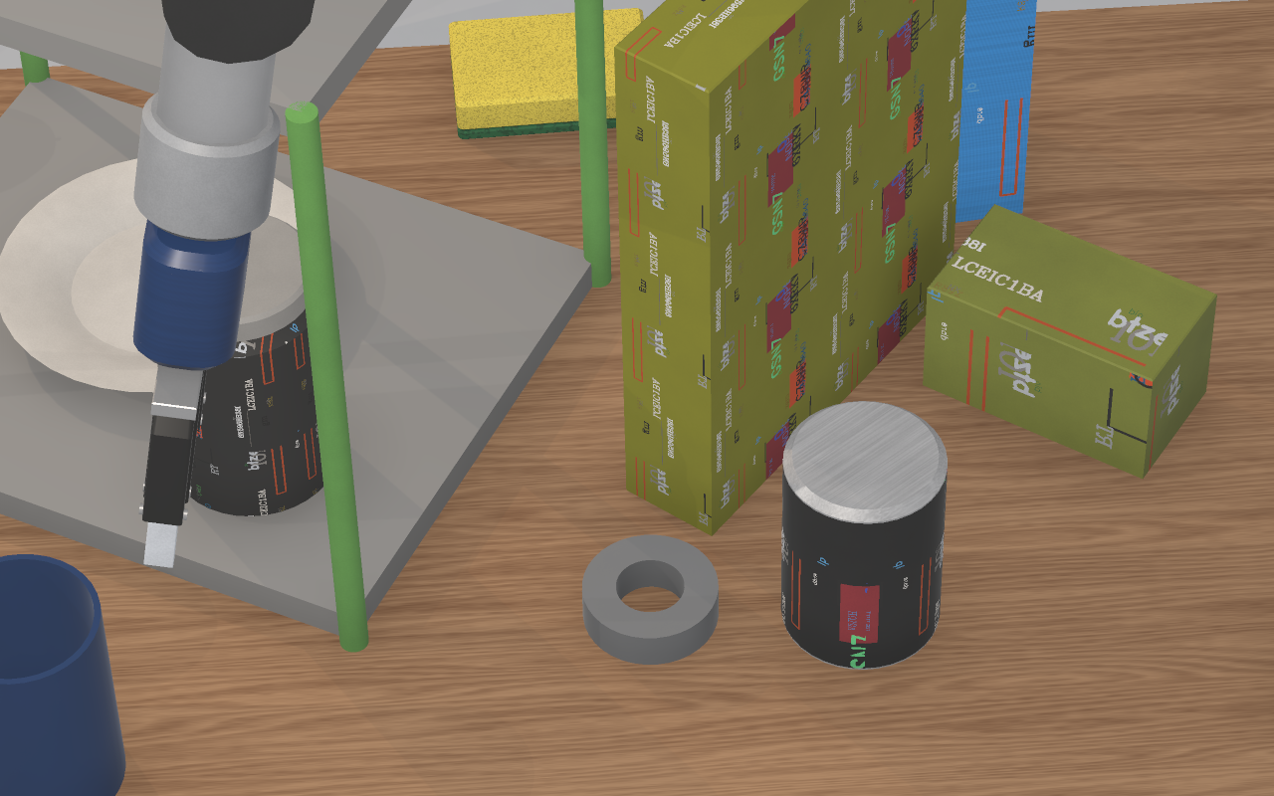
distance from the sponge near x=526, y=73 to the box near x=772, y=223: 1 foot
pixel x=2, y=58 farther than the box near x=772, y=223 by: 4 feet
3D distance between pixel x=1134, y=455 and pixel x=1064, y=12: 1 foot
range to the sponge near x=526, y=73: 7 feet
pixel x=1064, y=12 observed depth: 8 feet
